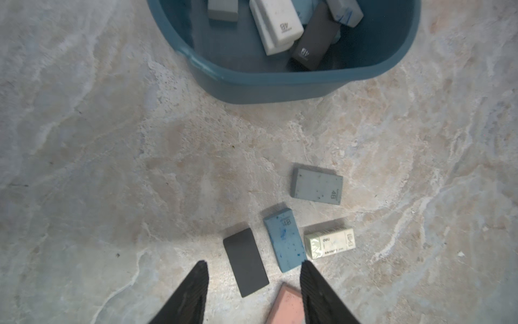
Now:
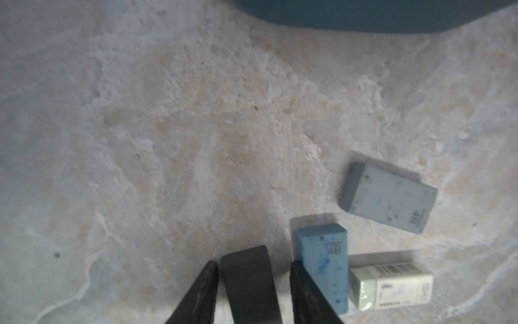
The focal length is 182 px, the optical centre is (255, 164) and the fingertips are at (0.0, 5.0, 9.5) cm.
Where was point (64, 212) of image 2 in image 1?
[122, 225]
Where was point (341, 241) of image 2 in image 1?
[289, 216]
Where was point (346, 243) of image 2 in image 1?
[293, 217]
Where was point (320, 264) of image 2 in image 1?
[281, 233]
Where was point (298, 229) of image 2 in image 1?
[268, 214]
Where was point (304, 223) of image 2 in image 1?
[271, 210]
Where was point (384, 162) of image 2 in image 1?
[312, 166]
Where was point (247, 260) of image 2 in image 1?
[239, 239]
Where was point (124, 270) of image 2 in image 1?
[161, 258]
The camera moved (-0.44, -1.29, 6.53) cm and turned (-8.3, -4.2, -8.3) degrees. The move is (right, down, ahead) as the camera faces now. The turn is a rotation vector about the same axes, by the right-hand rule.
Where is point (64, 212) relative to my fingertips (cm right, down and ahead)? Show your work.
In image 1: (122, 225)
Lens distortion: small
With the camera's turn undone = (122, 225) rotated by (8.3, 4.2, 8.3) degrees = (140, 178)
Shift in x = 140 − 64 = 76 px
Pixels from centre = 140 − 255 = -115 px
Depth = (focal length × move right − pixels from centre × move ahead) ÷ shift = (182 × (-0.44) − (-115) × 6.53) ÷ 76 = (-80.08 − (-750.95)) ÷ 76 = 670.87 ÷ 76 = 8.8 cm
Right of the camera = (x − centre x) × depth ÷ focal length = (64 − 255) × 8.8 ÷ 182 = -9.2 cm
Down from the camera = (y − centre y) × depth ÷ focal length = (212 − 164) × 8.8 ÷ 182 = 2.3 cm
From the fingertips = (right, down, depth) − fingertips = (-9.2, 2.3, 8.8) − (0.0, 5.0, 9.5) = (-9.2, -2.7, -0.7) cm
Between the fingers? no
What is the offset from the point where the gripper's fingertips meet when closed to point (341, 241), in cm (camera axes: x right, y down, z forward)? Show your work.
In image 1: (289, 216)
Lens distortion: small
With the camera's turn undone = (289, 216) rotated by (8.3, 4.2, 8.3) degrees = (296, 194)
Shift in y = 194 − 241 = -47 px
Pixels from centre = 194 − 164 = 30 px
Depth = (focal length × move down − pixels from centre × move ahead) ÷ shift = (182 × (-1.29) − 30 × 6.53) ÷ (-47) = (-234.78 − 195.9) ÷ (-47) = -430.68 ÷ (-47) = 9.2 cm
Right of the camera ≈ 4.3 cm
Down from the camera ≈ 3.6 cm
From the fingertips = (right, down, depth) − fingertips = (4.3, 3.6, 9.2) − (0.0, 5.0, 9.5) = (4.3, -1.4, -0.3) cm
Between the fingers? maybe
